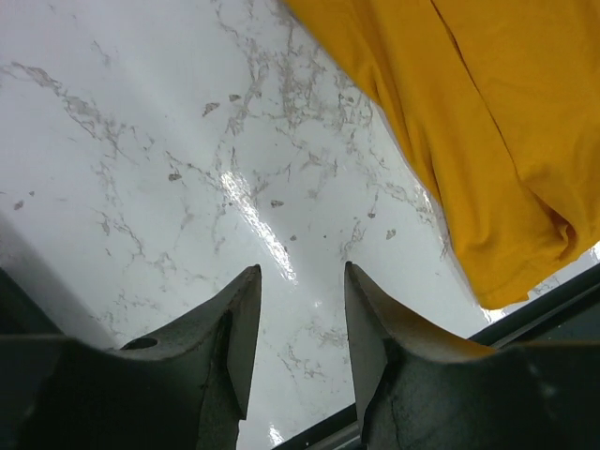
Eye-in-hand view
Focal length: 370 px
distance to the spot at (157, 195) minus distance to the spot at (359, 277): 6.9 in
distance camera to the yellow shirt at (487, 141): 11.9 in
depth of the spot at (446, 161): 11.8 in
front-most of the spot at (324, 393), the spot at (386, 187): the spot at (386, 187)
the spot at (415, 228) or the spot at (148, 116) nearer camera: the spot at (148, 116)
